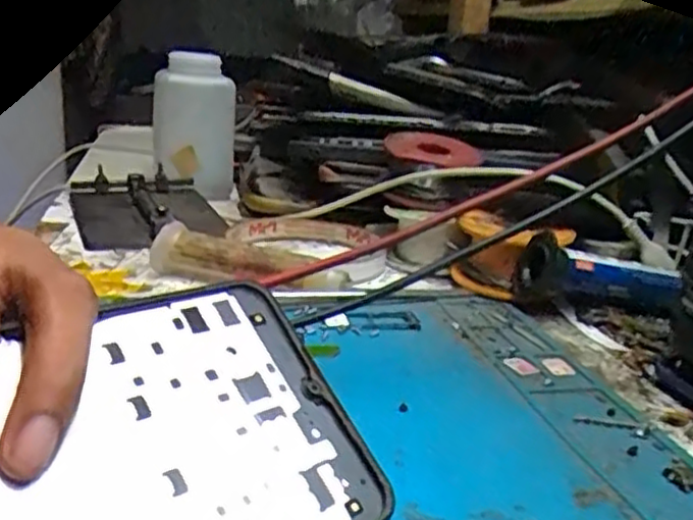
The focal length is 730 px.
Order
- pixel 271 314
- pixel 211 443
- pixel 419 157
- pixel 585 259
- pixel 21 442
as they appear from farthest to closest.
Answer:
1. pixel 419 157
2. pixel 585 259
3. pixel 271 314
4. pixel 211 443
5. pixel 21 442

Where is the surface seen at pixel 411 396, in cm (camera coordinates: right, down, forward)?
(2.1, 4.5, 24.1)

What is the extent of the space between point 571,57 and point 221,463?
379 mm

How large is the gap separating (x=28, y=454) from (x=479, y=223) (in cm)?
24.5

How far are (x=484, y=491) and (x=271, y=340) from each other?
0.068 meters

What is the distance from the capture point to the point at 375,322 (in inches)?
11.73

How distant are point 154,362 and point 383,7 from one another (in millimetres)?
834

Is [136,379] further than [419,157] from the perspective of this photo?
No

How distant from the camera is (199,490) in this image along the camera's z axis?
155mm

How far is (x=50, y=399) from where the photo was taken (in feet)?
0.464

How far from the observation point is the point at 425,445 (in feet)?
0.699

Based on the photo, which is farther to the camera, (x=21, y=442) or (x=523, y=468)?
(x=523, y=468)

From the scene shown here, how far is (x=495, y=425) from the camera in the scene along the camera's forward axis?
22.6 centimetres

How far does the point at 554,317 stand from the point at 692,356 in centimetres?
8.0

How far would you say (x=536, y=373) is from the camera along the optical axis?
0.857 feet

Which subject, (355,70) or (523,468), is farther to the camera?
(355,70)

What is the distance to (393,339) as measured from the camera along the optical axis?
285 millimetres

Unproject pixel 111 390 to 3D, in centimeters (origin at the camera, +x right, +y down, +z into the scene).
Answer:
(-5.2, 2.9, 16.2)

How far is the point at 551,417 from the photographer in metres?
0.235

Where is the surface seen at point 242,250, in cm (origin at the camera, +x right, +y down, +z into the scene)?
(-4.7, -0.4, 32.8)

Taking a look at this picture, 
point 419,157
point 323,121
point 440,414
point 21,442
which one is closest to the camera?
point 21,442

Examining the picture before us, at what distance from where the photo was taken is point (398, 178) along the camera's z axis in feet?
1.272
